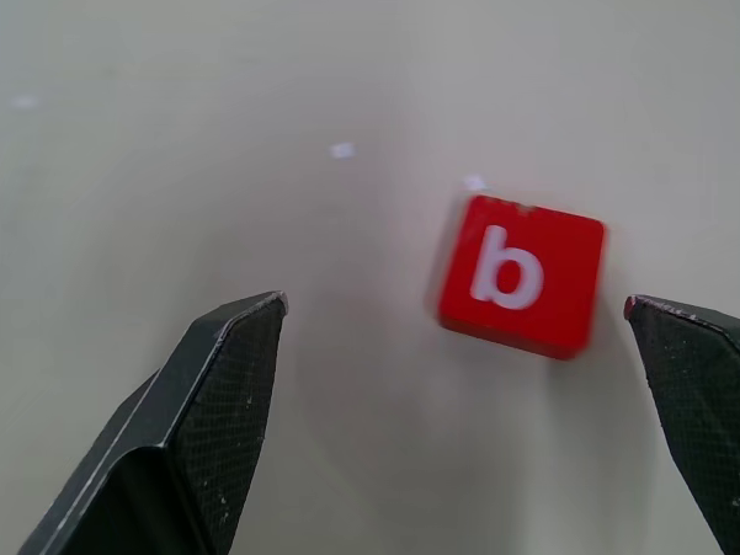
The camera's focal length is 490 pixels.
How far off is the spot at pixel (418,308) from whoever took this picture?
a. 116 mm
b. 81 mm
a
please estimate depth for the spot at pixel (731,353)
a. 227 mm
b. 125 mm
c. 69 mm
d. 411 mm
c
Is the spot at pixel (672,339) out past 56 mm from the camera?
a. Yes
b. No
a
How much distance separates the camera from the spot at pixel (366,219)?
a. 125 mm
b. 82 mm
a
